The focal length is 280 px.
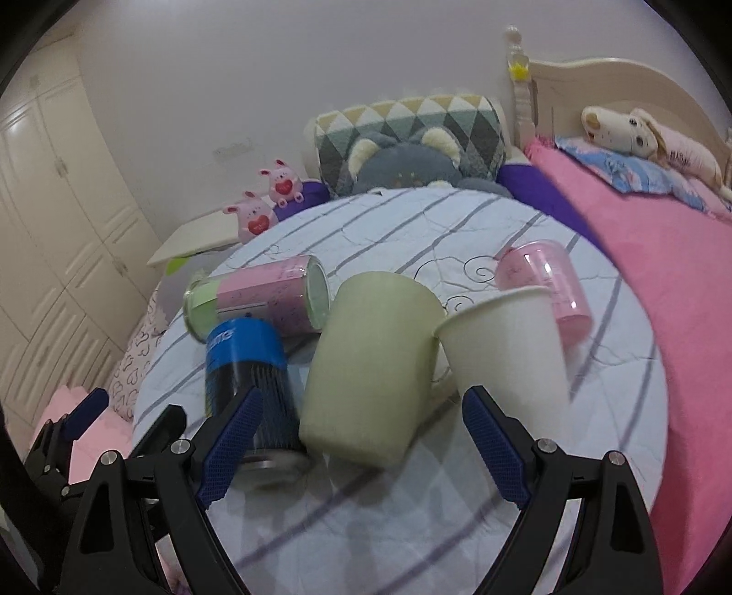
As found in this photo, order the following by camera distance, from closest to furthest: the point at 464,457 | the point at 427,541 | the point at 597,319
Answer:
the point at 427,541 < the point at 464,457 < the point at 597,319

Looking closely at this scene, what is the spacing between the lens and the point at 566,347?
6.28 inches

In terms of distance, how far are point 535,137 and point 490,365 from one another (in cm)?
114.8

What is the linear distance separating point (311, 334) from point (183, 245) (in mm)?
1333

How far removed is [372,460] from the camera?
130 mm

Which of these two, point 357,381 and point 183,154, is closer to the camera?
point 357,381

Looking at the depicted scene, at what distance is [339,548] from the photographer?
0.411ft

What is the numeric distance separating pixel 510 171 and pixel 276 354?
0.857 meters

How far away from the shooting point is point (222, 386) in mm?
155

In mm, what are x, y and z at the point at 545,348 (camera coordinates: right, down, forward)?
(85, 16, 110)

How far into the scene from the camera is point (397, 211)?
359mm

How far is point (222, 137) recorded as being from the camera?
3.366ft

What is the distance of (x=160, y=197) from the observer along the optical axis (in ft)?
4.315

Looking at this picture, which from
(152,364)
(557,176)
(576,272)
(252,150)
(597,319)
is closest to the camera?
(597,319)

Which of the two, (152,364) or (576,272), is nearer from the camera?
(576,272)

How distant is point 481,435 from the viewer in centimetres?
9.1

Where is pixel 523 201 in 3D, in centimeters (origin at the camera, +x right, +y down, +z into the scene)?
(41.2, -28.4, 59.0)

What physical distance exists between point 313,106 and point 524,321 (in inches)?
46.52

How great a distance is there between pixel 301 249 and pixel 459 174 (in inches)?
24.81

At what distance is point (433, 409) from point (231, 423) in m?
0.133

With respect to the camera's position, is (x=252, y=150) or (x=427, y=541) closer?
(x=427, y=541)

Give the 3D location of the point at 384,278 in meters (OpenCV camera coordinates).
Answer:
(0.014, -0.021, 0.167)

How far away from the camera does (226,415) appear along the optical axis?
0.281 ft
